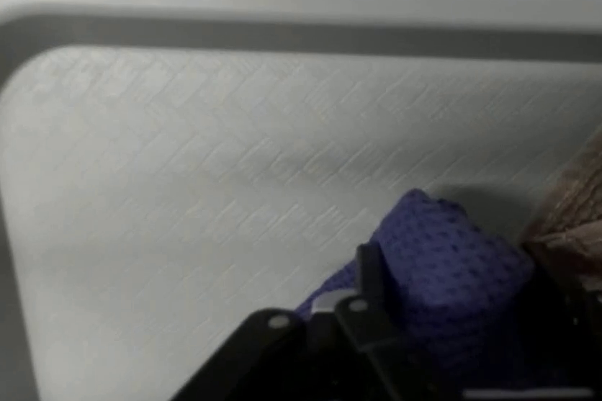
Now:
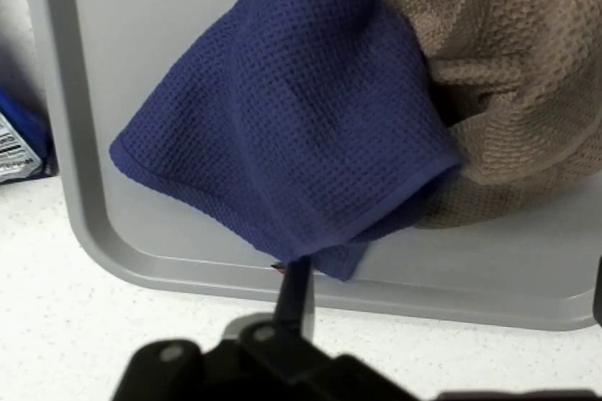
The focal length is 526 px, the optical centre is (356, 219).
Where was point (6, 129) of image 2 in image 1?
out of view
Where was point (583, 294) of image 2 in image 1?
out of view
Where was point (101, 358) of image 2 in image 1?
out of view
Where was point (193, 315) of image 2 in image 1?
out of view
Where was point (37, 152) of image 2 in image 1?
out of view
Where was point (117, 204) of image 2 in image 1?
out of view
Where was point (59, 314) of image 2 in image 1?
out of view
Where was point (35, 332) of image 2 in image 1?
out of view
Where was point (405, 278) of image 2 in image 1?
out of view
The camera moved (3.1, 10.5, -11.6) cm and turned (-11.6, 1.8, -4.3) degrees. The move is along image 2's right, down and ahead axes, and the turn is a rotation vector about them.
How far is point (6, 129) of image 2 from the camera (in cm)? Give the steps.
Same point in image 1: out of view, so can't triangulate
Depth ≈ 31.4 cm
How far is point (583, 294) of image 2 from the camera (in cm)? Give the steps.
Same point in image 1: out of view, so can't triangulate
Depth ≈ 40.8 cm
